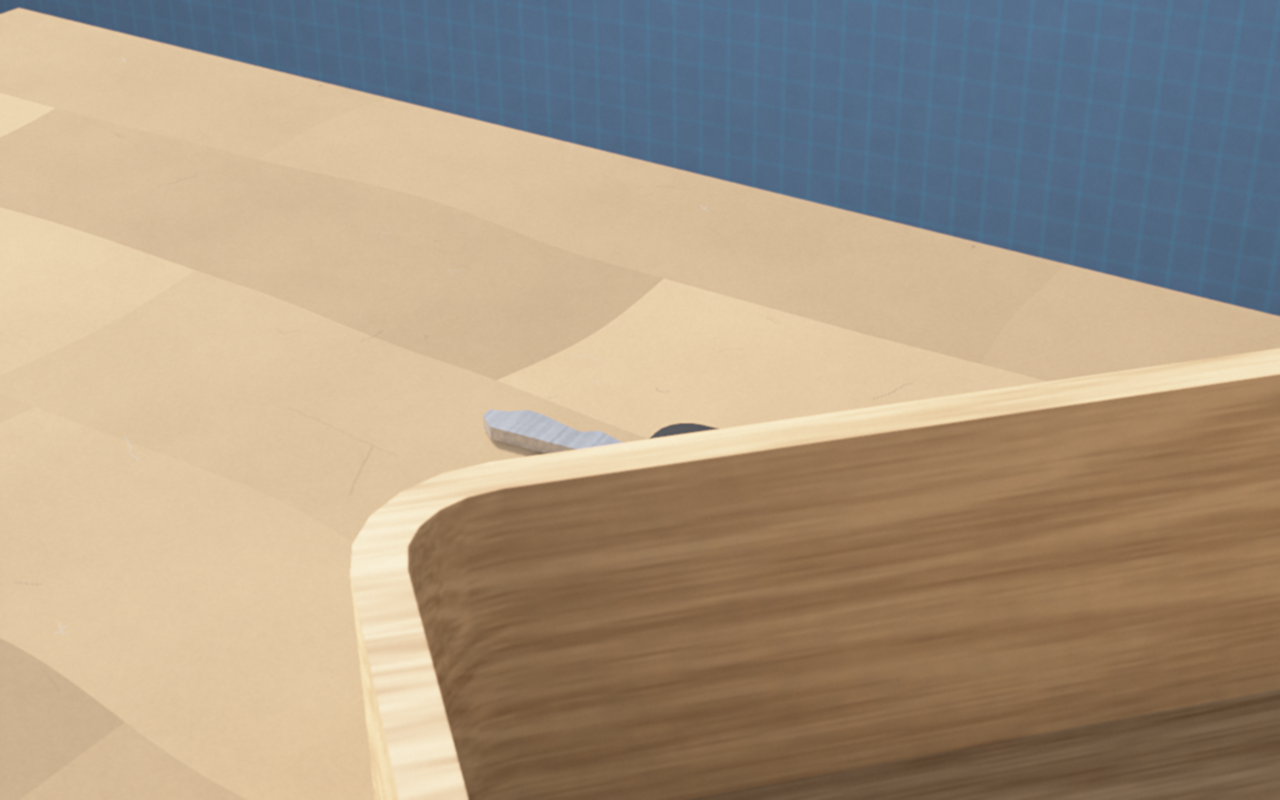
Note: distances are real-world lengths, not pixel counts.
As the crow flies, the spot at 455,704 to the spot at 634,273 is 166 mm.
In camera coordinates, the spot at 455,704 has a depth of 213 mm.
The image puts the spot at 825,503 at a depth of 215 mm.
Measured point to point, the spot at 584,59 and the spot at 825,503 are 2565 mm apart.
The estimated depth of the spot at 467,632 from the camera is 210 mm.
